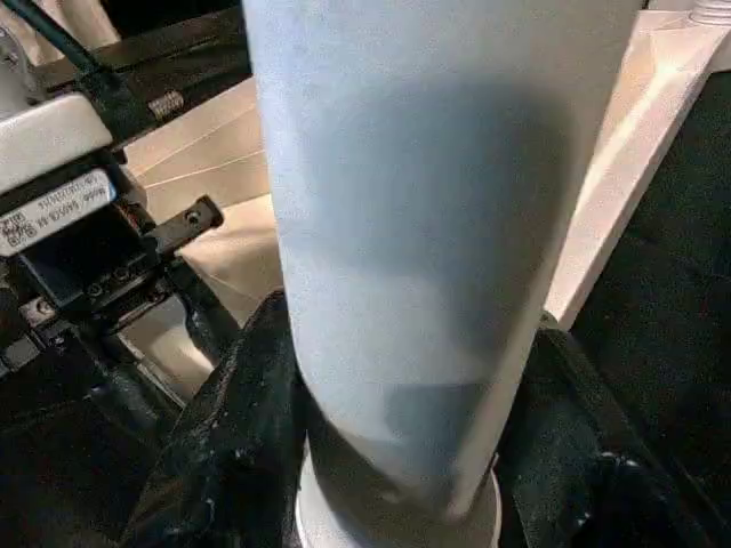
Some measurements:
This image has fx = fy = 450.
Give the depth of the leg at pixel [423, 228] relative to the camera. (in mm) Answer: 49 millimetres, roughly.
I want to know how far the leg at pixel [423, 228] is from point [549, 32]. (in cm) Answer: Close to 2.2 centimetres.
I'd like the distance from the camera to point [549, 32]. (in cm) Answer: 4.0 centimetres, roughly.
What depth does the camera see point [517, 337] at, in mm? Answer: Close to 64 millimetres.
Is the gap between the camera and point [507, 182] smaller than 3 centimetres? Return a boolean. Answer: false
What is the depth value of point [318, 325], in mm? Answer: It's 63 millimetres away.
